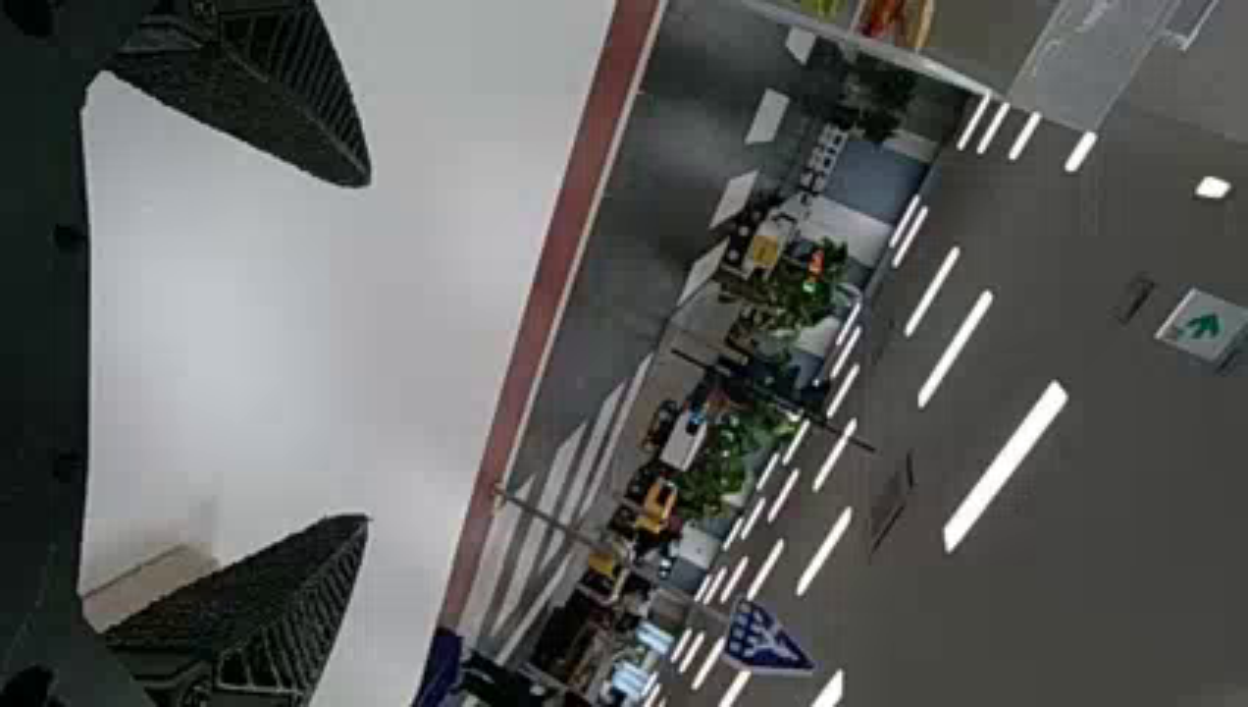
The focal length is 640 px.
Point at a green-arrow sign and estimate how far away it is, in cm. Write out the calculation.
Location: (1205, 322)
Edge pixels: (1190, 354), (1214, 297)
Apparent size = √((1214 - 1190)² + (354 - 297)²) = 62 px
True size ≈ 23.7 cm
Distance from the camera = focal length · true size / apparent size = 640 · 23.7 / 62 = 244.6 cm
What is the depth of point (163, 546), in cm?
33.4
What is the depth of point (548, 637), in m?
7.377
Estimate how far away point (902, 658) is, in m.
3.933
